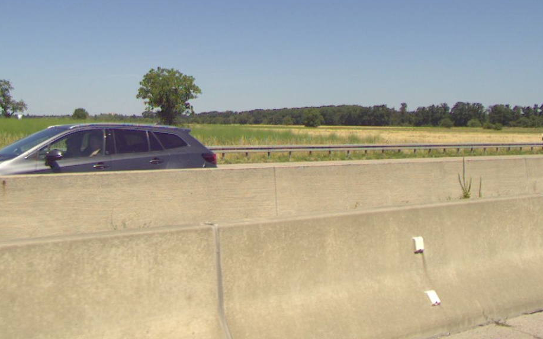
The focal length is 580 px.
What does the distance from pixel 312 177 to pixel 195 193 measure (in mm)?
1655

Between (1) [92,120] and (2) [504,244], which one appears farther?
(1) [92,120]

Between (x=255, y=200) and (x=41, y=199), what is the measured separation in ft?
7.84

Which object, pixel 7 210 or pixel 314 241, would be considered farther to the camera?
pixel 7 210

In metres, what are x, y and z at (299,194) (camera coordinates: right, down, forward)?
(0.30, 0.27, 6.83)

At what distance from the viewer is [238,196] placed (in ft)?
20.6

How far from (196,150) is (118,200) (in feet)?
13.7

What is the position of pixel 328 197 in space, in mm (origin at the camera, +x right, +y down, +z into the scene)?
(637, 302, 7143)

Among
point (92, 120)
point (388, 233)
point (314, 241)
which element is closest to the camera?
point (314, 241)

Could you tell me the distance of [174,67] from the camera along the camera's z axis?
70579 millimetres

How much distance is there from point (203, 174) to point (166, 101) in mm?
64985

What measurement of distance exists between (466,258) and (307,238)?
5.40 ft

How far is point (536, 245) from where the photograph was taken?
5.57 m

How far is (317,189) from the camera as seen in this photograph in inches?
276

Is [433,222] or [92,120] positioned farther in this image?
[92,120]

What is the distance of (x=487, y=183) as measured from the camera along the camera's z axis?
9.23m

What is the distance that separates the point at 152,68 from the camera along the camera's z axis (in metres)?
68.4

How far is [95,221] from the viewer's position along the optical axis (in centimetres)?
520

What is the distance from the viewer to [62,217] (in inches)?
197

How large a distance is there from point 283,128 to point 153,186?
151 feet

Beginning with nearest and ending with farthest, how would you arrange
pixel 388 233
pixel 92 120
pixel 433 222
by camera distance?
1. pixel 388 233
2. pixel 433 222
3. pixel 92 120

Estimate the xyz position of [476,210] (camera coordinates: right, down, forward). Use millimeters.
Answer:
(1596, 298, 5047)

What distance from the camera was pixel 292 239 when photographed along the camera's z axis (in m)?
3.79
